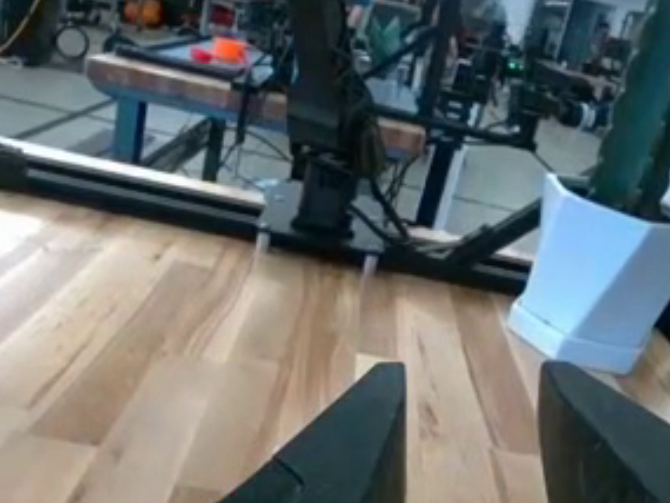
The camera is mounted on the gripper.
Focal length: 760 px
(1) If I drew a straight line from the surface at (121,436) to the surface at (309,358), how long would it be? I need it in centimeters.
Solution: 16.3 cm
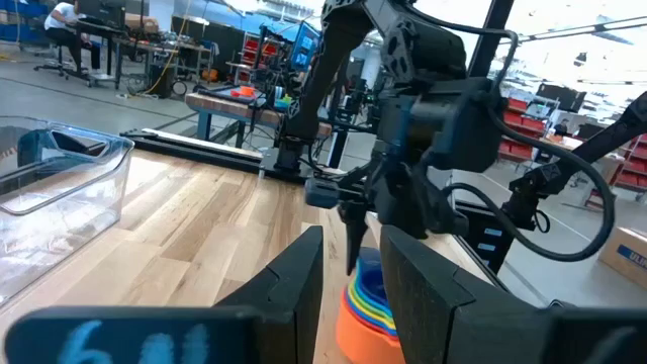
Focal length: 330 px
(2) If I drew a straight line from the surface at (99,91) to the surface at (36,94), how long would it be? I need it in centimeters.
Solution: 90.6 cm
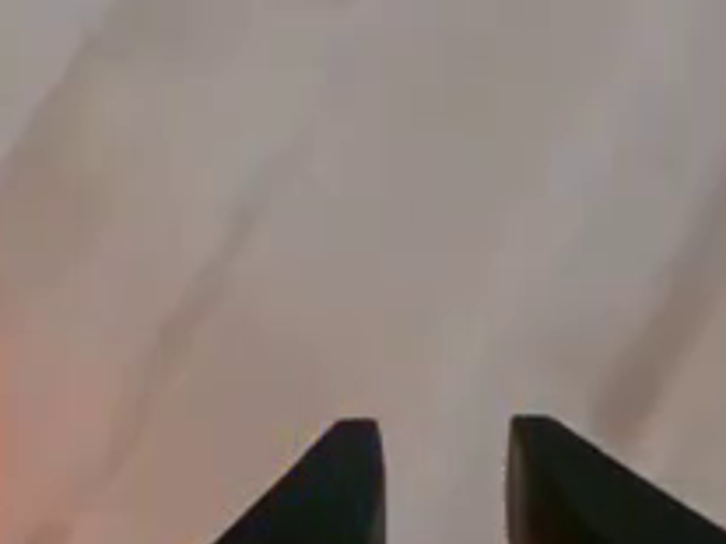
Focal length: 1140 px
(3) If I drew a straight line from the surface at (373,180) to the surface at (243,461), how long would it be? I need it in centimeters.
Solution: 5.8 cm
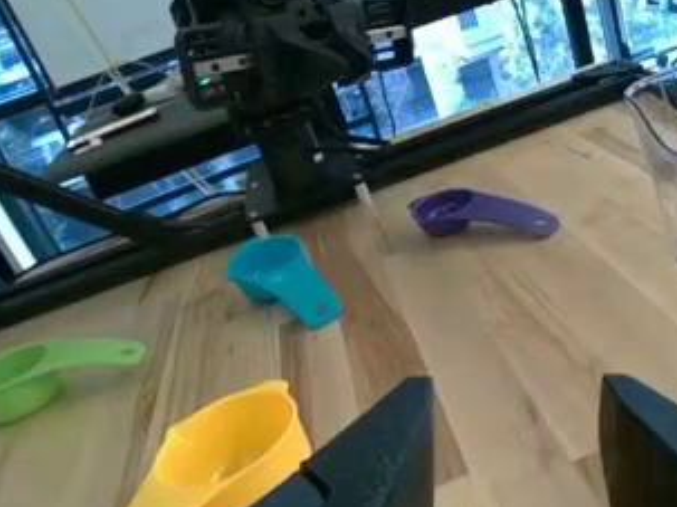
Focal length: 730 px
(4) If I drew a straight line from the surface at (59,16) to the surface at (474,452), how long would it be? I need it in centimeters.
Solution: 276.9 cm
